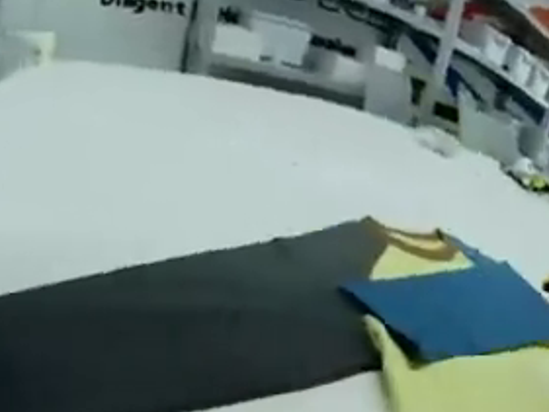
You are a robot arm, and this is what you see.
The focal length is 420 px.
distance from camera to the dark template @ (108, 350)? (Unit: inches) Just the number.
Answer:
7.9
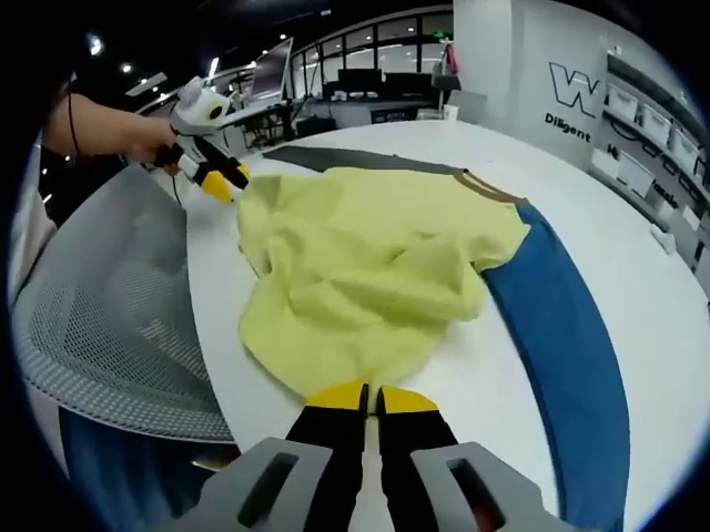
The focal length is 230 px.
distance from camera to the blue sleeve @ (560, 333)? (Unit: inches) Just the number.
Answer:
5.8
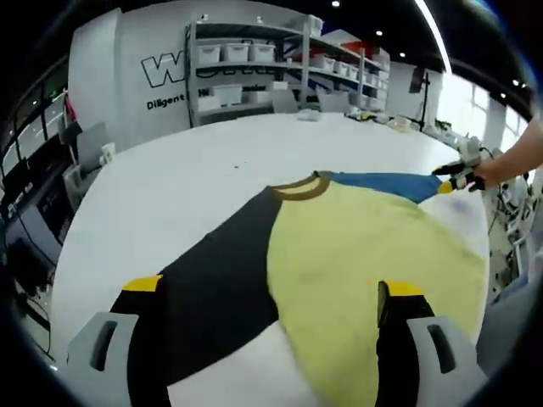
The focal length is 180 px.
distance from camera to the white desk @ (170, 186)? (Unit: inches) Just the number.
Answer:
13.6
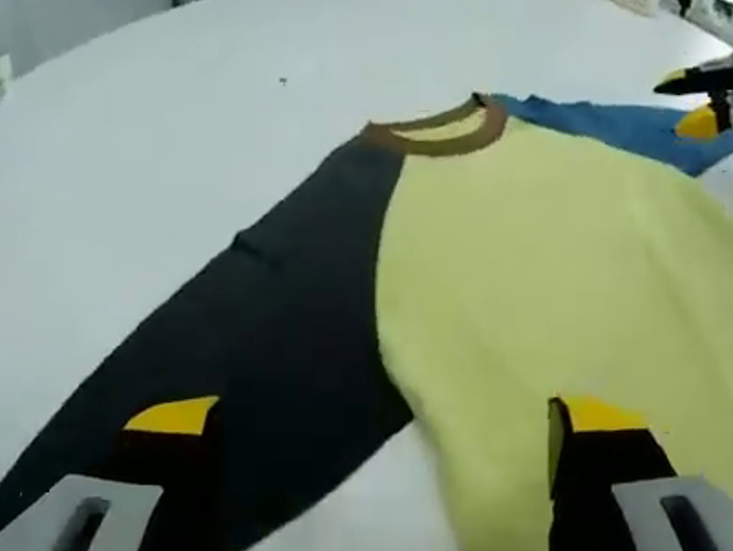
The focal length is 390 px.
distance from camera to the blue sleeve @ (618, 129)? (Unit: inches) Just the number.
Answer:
12.7
